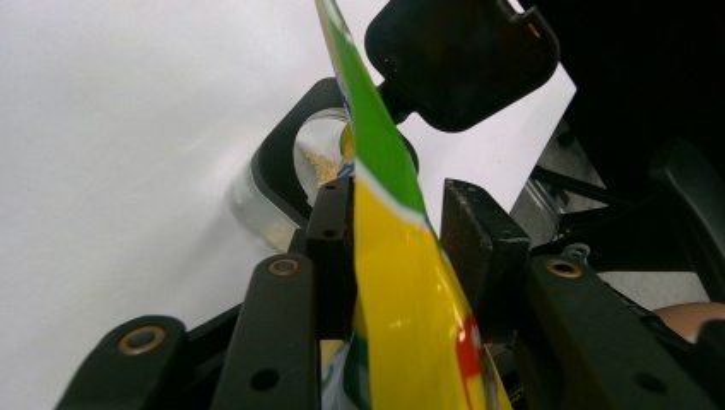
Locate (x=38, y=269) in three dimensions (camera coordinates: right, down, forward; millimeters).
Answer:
(-159, 31, 181)

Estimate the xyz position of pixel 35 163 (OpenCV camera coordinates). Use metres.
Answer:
(-0.167, -0.021, 0.187)

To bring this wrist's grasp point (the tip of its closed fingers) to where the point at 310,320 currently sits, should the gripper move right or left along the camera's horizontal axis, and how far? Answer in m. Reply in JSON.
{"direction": "left", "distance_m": 0.018}

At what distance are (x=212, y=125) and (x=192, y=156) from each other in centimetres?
2.4

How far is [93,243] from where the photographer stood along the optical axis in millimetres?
194

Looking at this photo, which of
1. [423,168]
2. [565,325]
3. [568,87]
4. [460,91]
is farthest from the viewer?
[568,87]

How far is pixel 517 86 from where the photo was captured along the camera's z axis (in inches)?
6.58

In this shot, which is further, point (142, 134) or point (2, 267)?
point (142, 134)

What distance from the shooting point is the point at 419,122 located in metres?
0.32

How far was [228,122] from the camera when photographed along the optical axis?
0.24 m

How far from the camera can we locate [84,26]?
0.21 m

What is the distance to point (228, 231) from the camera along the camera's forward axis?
229 mm

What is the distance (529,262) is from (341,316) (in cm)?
4.1

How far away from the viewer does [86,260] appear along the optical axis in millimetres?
191

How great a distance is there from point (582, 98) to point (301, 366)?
1.34 meters

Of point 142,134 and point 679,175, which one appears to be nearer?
point 142,134

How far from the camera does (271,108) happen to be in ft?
0.84

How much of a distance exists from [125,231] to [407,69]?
0.571ft

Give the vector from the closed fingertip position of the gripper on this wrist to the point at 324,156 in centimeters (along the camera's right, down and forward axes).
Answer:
(-2.9, -2.6, 7.3)

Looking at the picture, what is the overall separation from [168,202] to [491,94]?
0.609 ft

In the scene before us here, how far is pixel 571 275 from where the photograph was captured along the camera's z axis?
7.2 cm

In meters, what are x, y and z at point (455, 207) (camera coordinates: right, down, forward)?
(0.025, 0.001, 0.099)

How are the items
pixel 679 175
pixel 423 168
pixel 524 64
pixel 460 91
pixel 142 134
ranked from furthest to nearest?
pixel 679 175 > pixel 423 168 > pixel 142 134 > pixel 460 91 > pixel 524 64

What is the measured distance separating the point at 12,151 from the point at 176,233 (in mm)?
85

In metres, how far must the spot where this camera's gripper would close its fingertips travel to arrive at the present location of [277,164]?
0.08

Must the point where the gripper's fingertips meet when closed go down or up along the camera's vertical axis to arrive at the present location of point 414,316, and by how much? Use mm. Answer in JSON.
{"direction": "down", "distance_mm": 19}
